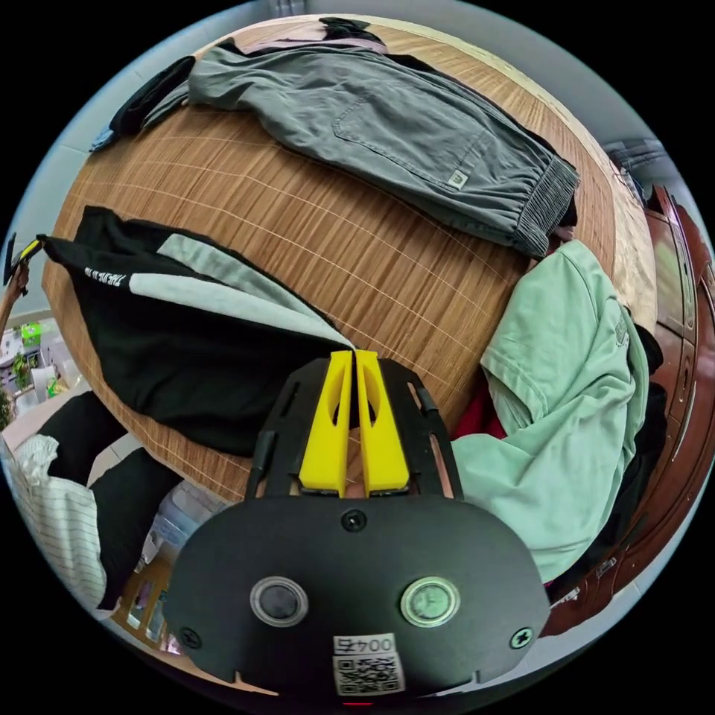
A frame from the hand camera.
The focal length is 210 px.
> Find out if point (x=411, y=335) is farther than 10 centimeters from the camera
(Y/N)
Y
> what is distance of point (x=425, y=373) to the camera
(Unit: cm) Tell me briefly.
The estimated depth of point (x=425, y=373) from the camera is 25.7 centimeters.
> what depth is point (x=385, y=438) at
(Unit: cm) Tell me briefly.
From where the picture was taken, point (x=385, y=438) is about 7.2 centimeters away.
> need distance point (x=352, y=176) to point (x=293, y=452)
(Unit: cm) Tell me briefly.
distance from point (x=352, y=176) to point (x=293, y=452) is roughly 29.8 centimeters
